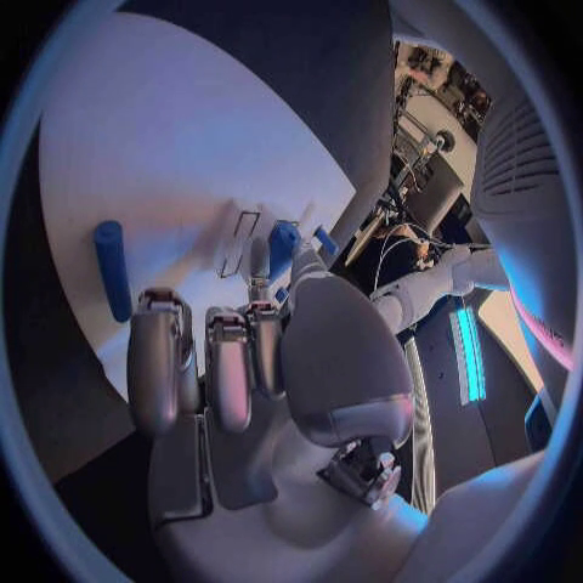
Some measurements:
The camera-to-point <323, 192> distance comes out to 7.9 inches.
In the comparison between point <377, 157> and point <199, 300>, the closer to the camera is point <199, 300>.
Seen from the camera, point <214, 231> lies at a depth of 4.4 inches.
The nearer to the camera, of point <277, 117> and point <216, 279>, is point <277, 117>.
